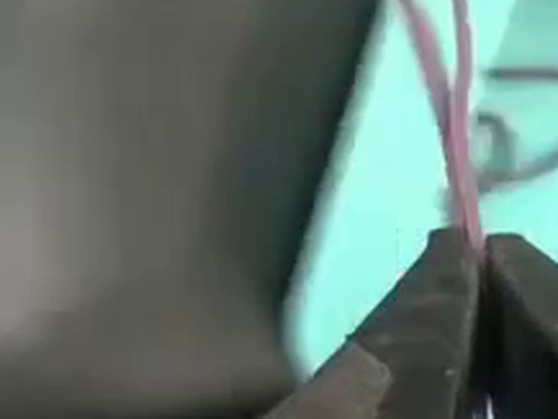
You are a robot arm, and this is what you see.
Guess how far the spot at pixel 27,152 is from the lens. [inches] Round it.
approximately 7 in
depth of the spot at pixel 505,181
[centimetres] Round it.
approximately 23 cm
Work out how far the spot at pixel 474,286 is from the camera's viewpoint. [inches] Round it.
approximately 3 in
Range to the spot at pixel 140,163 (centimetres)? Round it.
approximately 20 cm
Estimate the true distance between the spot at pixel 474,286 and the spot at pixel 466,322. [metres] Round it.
approximately 0.01 m
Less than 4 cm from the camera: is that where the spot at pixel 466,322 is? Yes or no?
no
